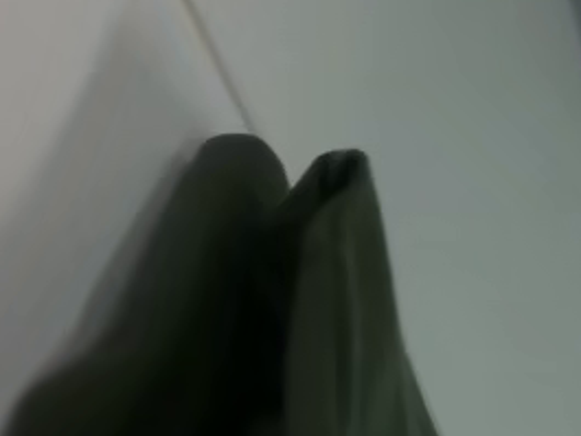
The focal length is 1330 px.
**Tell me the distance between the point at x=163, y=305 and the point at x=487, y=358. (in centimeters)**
approx 26.6 cm

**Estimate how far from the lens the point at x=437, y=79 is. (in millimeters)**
Approximately 529 mm.

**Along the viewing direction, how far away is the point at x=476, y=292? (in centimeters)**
Maybe 50.9 cm.

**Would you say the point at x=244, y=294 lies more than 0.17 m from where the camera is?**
yes

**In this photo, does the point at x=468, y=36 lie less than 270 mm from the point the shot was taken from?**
no

